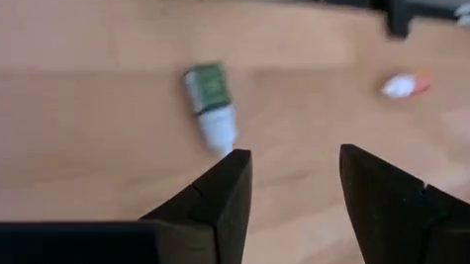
1. What is the full left/right, up/down, forward/back move of the jaws toward the green bottle near (210, 91)?
left by 3.7 cm, then up by 0.5 cm, then forward by 5.2 cm
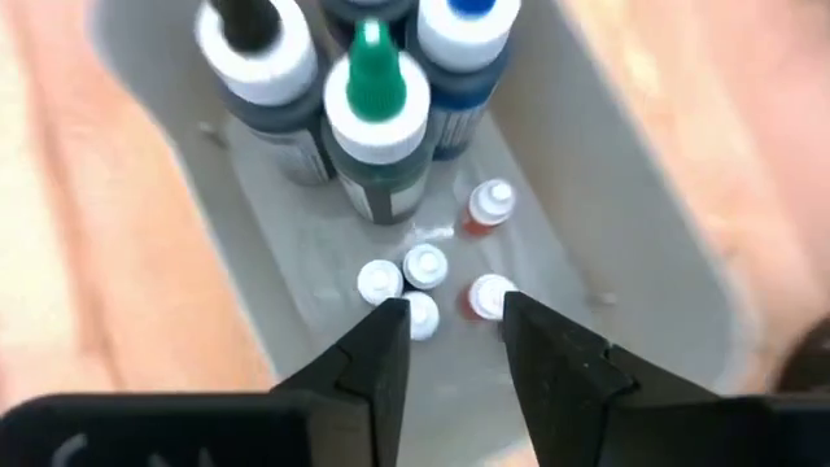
2. What is the full left/right, up/down, forward/back move of the jaws toward the tall dark bottles near (374, 118)?
left by 2.1 cm, then up by 4.6 cm, then forward by 1.1 cm
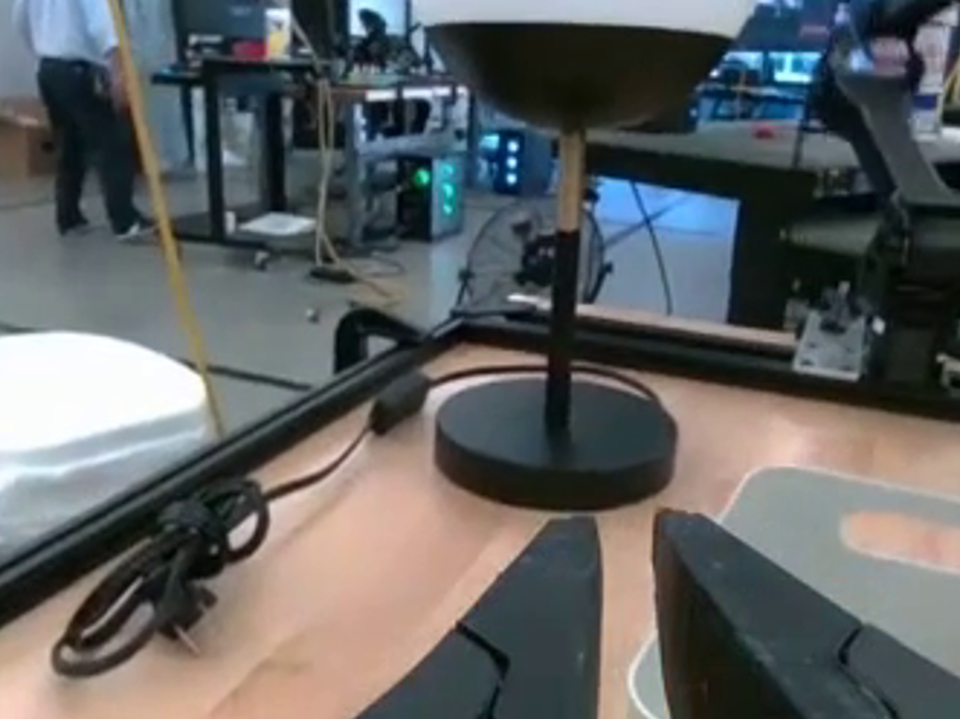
3. What is the full left/right, up/down, forward/back move of the jaws toward the grey tray near (932, 598)?
right by 15.6 cm, then down by 16.8 cm, then forward by 24.0 cm
